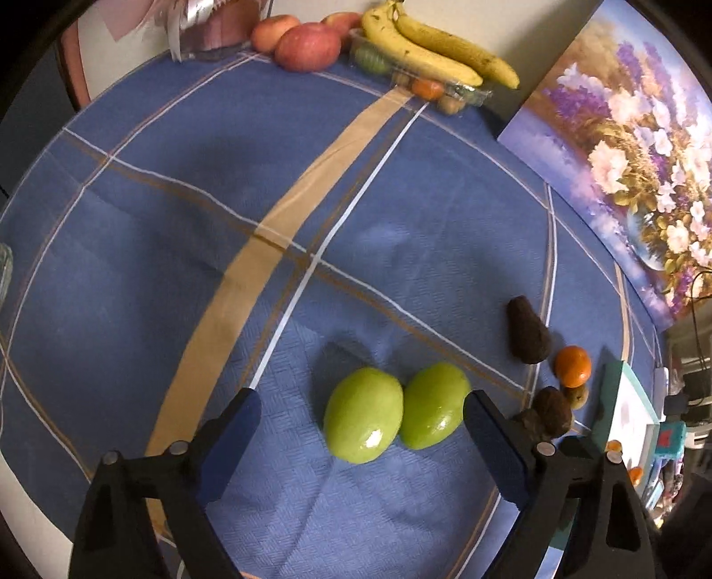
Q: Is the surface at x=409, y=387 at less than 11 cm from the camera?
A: Nope.
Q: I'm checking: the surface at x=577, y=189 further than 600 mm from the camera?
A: Nope.
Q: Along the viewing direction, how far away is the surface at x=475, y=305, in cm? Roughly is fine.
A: 19 cm.
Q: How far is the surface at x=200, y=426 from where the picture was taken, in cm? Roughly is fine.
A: 13 cm.
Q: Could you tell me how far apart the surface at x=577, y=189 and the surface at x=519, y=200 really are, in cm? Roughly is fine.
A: 15 cm.
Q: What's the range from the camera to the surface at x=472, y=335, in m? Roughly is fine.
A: 0.19 m.
